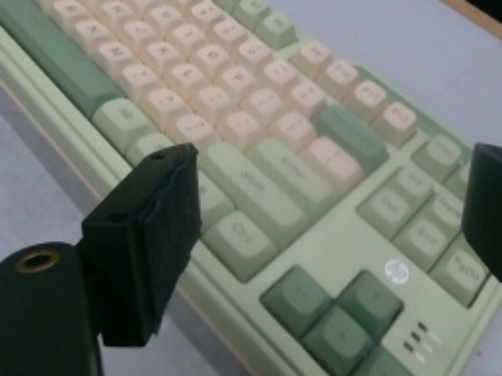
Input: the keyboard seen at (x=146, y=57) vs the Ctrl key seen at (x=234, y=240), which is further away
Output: keyboard
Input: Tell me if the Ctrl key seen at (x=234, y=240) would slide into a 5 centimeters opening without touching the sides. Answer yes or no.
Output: Yes
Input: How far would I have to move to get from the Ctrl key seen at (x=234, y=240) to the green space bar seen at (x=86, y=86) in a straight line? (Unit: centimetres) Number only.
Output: 9.3
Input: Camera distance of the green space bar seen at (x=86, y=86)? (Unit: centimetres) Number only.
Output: 17.6
